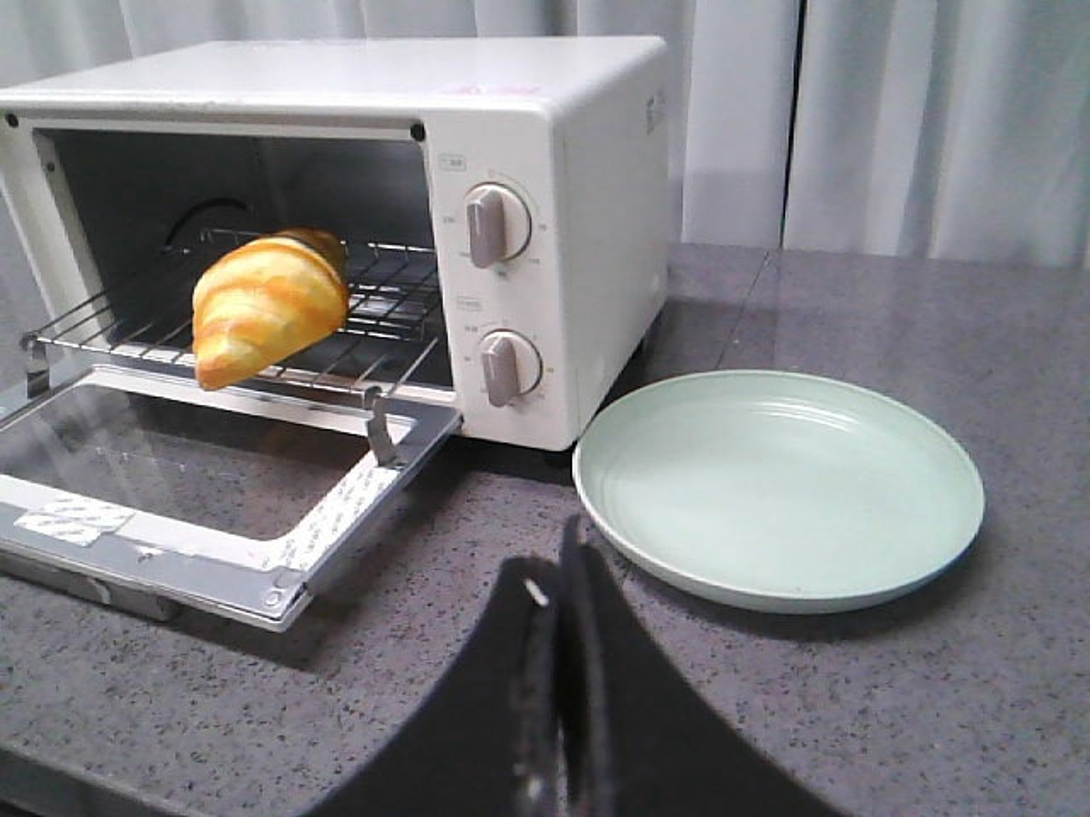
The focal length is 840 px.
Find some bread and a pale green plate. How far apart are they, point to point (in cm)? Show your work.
Bread: at (269, 298), depth ≈ 43.6 cm
Pale green plate: at (774, 492), depth ≈ 44.1 cm
Offset in the image plane ≈ 28.2 cm
Depth offset = 44.1 - 43.6 = 0.5 cm
Total distance = sqrt(offset in the image plane^2 + depth offset^2) = sqrt(28.2^2 + 0.5^2) = 28.2 cm
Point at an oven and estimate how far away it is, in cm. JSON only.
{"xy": [486, 174], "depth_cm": 38.2}
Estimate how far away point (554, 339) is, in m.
0.412
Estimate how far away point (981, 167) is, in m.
0.679
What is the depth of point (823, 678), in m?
0.340
